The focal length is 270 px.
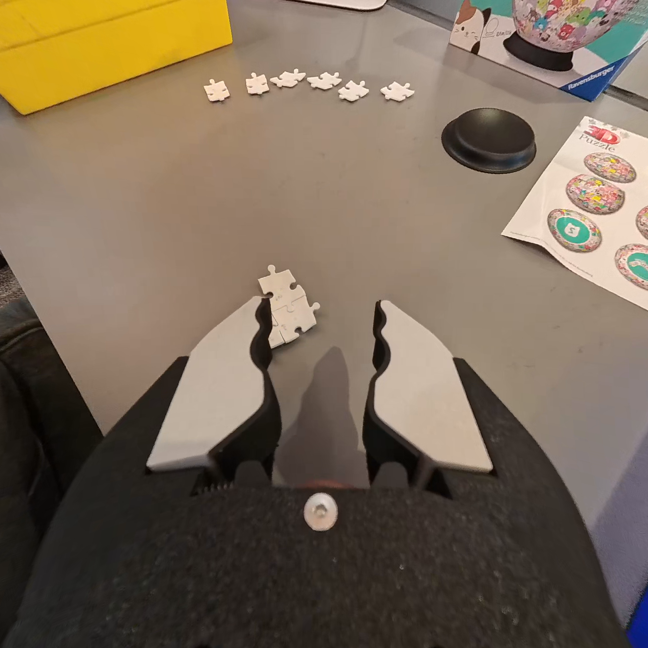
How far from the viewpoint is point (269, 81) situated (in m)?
0.326

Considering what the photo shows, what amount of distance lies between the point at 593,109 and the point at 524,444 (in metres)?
0.429

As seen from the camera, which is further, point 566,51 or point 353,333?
point 566,51

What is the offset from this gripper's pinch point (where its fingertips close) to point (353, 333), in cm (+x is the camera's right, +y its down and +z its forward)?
(2.2, 1.7, 5.0)

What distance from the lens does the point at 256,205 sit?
9.61 inches

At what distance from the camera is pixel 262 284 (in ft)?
0.669

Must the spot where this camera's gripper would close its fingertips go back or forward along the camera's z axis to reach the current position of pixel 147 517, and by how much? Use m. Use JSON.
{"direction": "back", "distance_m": 0.092}

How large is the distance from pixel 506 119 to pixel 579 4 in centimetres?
13.0

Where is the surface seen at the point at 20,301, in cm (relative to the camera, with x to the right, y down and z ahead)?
(-37.5, -2.8, 33.6)

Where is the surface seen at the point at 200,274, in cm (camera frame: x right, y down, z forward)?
(-9.7, -3.9, 21.4)

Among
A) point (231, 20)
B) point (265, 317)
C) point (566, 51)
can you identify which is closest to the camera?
point (265, 317)

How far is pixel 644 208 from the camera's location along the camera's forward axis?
23.3 centimetres

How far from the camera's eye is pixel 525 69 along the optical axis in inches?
12.69

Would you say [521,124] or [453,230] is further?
[521,124]

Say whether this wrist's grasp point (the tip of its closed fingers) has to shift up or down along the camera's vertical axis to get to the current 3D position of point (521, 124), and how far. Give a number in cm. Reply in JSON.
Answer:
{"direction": "up", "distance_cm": 18.6}

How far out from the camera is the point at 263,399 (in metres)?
0.075

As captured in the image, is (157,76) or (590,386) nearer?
(590,386)

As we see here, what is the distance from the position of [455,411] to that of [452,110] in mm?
360

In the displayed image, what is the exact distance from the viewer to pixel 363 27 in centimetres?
37.9

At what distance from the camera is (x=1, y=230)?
0.234 metres

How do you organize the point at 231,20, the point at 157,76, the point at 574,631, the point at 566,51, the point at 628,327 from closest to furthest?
1. the point at 574,631
2. the point at 628,327
3. the point at 566,51
4. the point at 157,76
5. the point at 231,20

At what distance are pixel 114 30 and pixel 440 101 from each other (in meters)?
0.360

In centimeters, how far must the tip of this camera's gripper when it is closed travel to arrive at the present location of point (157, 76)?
40.2

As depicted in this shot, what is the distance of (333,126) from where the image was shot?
0.290 m

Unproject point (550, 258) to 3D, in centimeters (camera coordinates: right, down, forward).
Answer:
(18.1, -5.3, 21.8)

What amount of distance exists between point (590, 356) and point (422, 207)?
166mm

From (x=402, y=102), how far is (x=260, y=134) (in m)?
0.164
